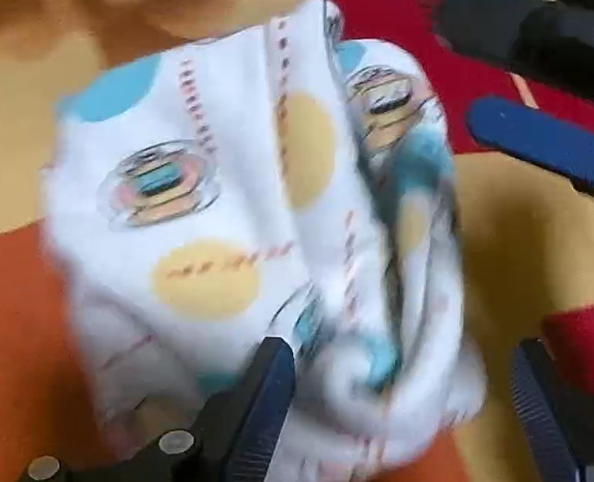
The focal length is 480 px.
> For this image, determine the depth of the point at (24, 155). I need it in cm. Reply in plain English.
It's about 19.1 centimeters away.
> For this image, determine the depth of the point at (302, 253). I need it in cm. Reply in plain English.
It's about 13.9 centimeters away.
> For this image, determine the depth of the point at (22, 53). I need it in cm. Reply in plain English.
It's about 18.3 centimeters away.
> For this image, determine the depth of the point at (492, 75). I need it in cm. Reply in plain English.
It's about 26.5 centimeters away.
